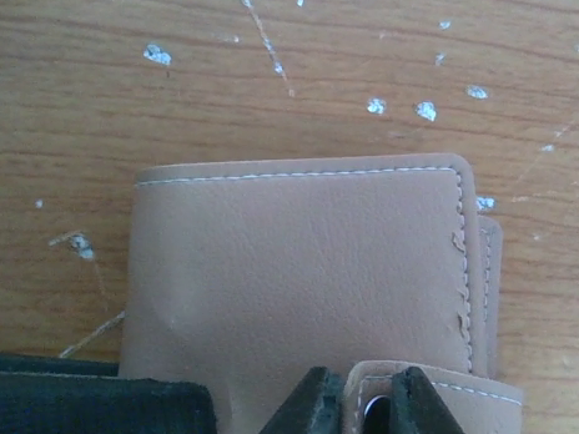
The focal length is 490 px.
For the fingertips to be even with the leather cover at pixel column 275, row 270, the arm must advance 9 mm.
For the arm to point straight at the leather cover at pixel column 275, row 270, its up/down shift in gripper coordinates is 22 mm up.
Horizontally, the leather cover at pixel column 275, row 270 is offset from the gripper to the left.
